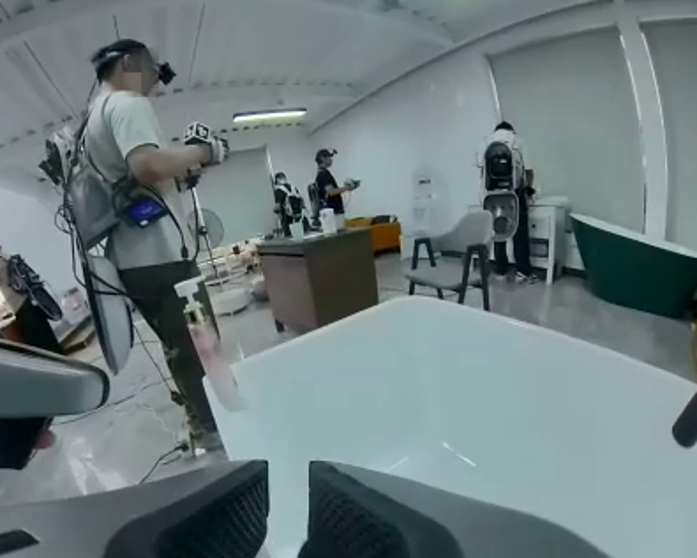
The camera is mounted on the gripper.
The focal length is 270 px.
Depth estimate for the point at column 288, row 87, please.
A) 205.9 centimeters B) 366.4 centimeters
B
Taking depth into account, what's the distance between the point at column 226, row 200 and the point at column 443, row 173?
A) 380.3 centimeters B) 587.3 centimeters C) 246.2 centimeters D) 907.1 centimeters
A
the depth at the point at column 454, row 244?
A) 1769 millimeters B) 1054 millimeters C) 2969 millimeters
A
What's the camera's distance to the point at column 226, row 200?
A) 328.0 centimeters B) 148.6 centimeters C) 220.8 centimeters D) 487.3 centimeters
D
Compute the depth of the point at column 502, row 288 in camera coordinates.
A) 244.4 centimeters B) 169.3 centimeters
A
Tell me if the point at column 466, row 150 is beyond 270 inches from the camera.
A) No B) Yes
A
